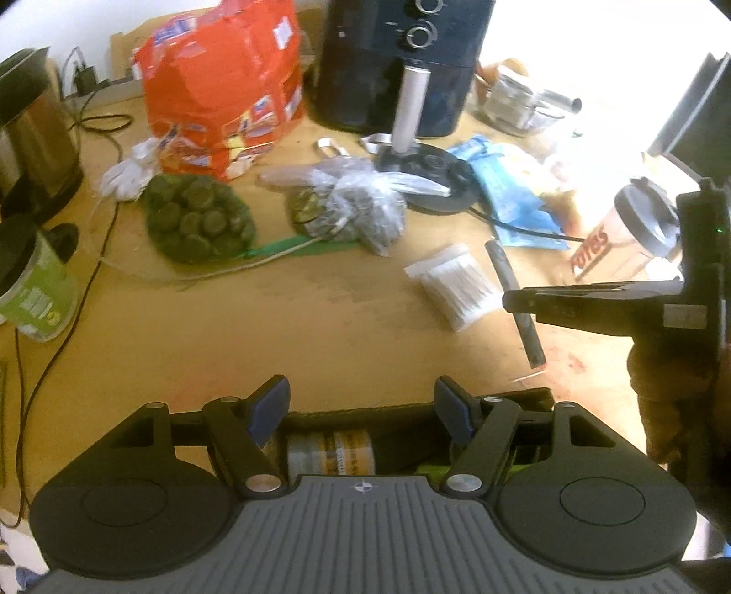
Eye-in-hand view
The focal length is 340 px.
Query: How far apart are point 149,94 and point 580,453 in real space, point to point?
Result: 46 cm
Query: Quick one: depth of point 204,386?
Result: 28 cm
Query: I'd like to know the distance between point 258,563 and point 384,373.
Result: 28 cm
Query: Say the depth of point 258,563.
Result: 4 cm
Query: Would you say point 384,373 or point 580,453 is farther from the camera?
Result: point 384,373
